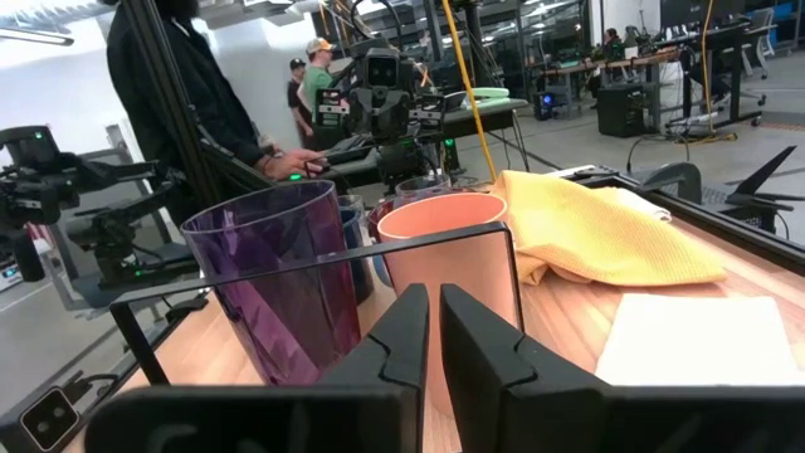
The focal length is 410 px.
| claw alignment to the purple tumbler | 6.3 centimeters left, 5.4 centimeters down |
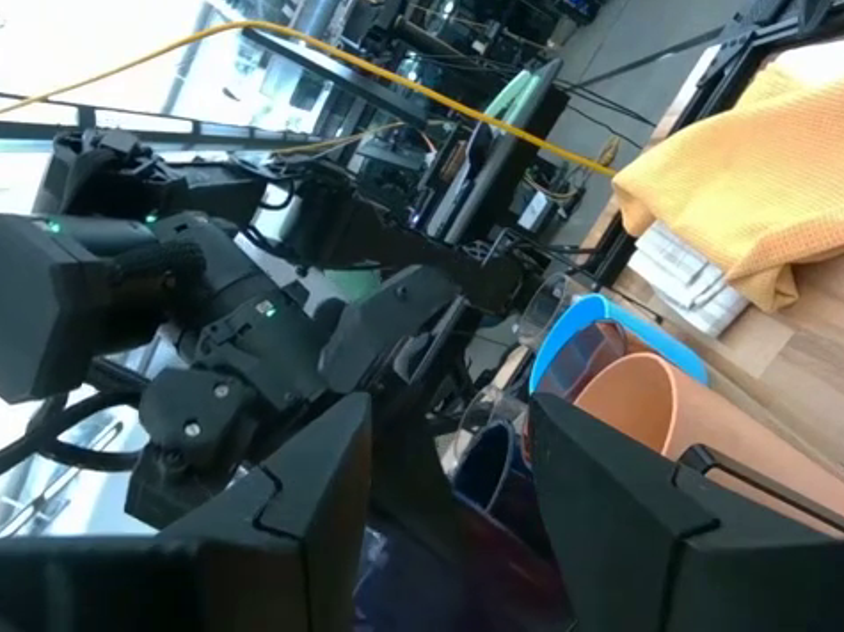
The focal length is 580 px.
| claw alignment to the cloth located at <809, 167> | 28.7 centimeters right, 1.1 centimeters up |
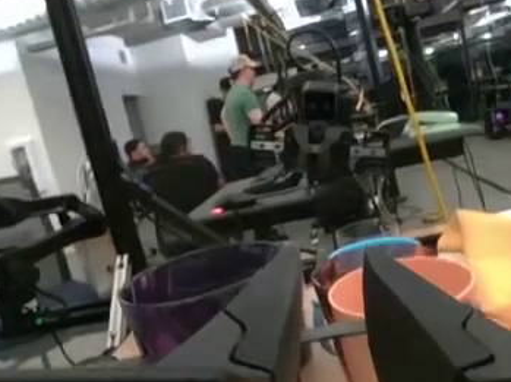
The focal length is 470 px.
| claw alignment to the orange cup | 7.3 centimeters right, 7.8 centimeters down |
